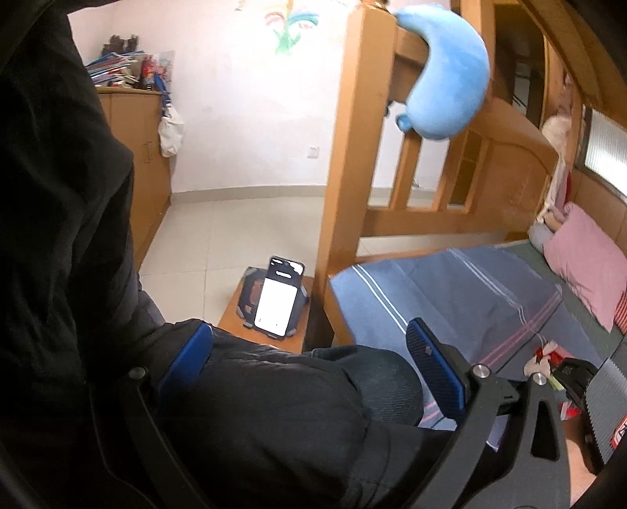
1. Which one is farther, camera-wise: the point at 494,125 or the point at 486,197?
The point at 486,197.
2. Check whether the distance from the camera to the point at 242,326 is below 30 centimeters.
No.
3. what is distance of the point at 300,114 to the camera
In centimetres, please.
Approx. 139.0 centimeters.
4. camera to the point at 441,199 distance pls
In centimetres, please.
Approx. 52.1 centimeters.
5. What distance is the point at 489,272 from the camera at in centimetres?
Approx. 50.7 centimeters.
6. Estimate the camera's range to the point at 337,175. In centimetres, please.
Approx. 41.0 centimeters.
